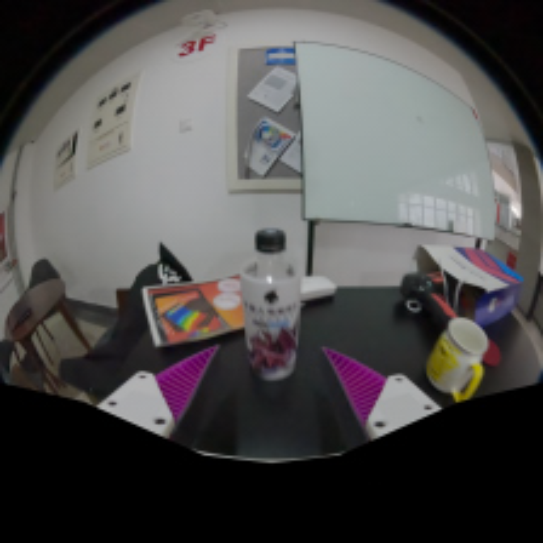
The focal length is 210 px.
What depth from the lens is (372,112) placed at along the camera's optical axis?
0.57 m

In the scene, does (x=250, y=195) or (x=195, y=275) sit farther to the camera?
(x=195, y=275)

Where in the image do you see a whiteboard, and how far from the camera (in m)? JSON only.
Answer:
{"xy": [389, 134], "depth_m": 0.597}

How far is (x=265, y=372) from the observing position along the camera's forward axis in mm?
249

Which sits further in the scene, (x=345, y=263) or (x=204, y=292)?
(x=345, y=263)

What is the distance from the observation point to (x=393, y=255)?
1184 millimetres

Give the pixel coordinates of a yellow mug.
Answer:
(456, 359)

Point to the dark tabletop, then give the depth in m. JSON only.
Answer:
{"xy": [364, 328], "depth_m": 0.348}

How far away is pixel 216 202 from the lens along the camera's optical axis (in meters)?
1.15

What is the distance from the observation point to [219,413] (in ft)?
0.67

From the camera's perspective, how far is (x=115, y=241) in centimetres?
125.9

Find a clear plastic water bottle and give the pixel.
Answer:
(272, 309)

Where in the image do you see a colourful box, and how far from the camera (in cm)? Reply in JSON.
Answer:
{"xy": [197, 311], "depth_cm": 39.4}

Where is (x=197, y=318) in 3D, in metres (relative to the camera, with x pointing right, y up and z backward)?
(-0.138, -0.089, -0.371)

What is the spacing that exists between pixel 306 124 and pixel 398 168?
386 mm

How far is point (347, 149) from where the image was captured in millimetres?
637

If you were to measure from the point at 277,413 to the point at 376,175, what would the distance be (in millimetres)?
784

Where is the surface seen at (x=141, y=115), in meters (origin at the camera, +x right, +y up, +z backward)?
(-0.864, 1.034, -0.886)

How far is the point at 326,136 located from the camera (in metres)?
0.63

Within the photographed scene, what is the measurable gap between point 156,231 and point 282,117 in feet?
3.40

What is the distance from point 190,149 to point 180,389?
1273 millimetres

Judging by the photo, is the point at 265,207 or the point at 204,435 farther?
the point at 265,207
